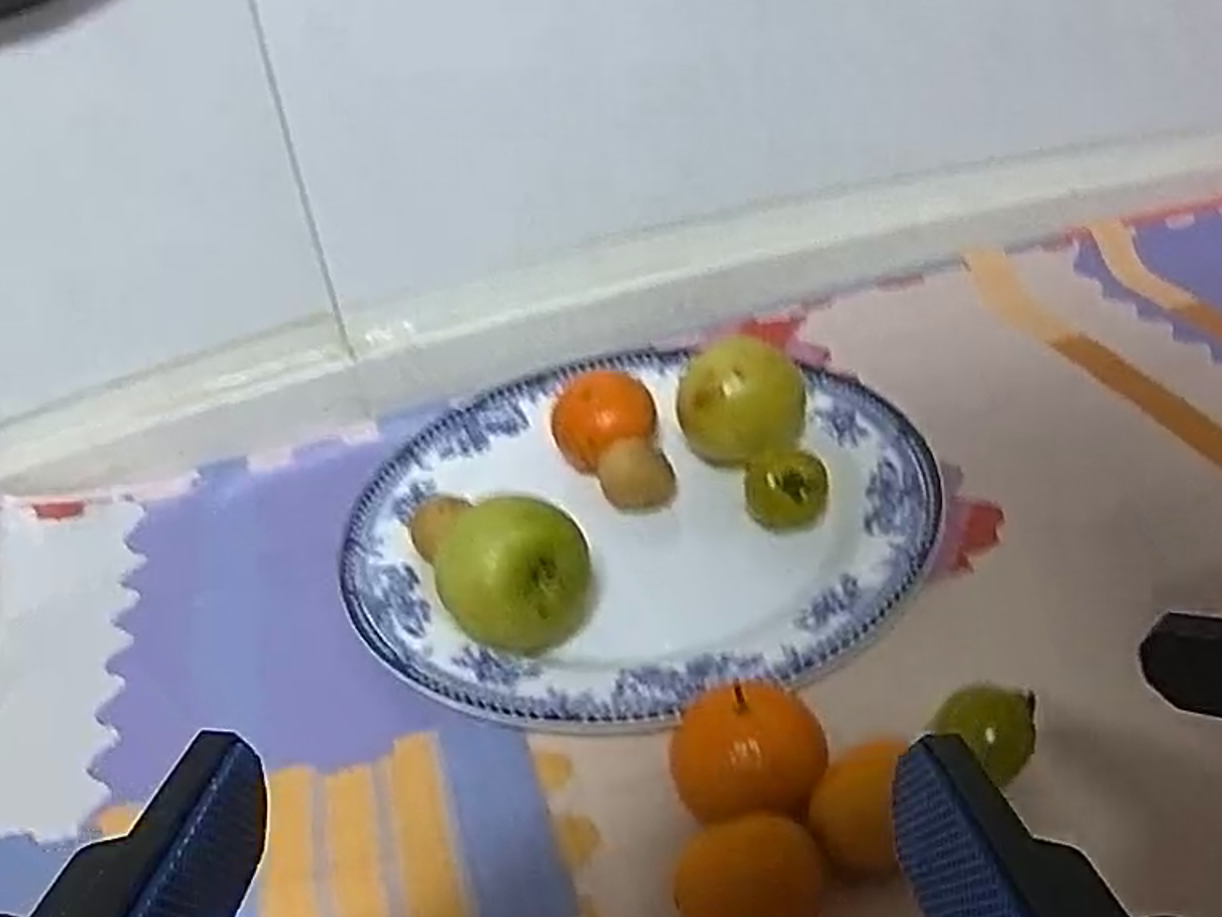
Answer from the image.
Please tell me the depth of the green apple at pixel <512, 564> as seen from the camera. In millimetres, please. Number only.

293

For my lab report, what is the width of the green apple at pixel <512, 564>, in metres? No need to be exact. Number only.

0.05

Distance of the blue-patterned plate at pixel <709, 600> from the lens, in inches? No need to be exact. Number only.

13

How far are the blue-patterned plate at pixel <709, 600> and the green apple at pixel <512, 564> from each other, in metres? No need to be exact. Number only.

0.07

